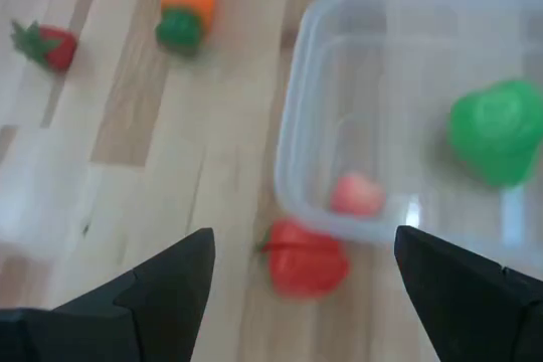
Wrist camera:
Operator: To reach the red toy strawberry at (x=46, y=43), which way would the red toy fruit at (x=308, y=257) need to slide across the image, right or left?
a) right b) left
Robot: b
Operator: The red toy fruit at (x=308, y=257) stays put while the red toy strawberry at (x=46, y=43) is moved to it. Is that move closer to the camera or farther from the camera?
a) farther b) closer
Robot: b
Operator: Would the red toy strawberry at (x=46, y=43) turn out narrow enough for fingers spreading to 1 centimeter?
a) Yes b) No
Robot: b
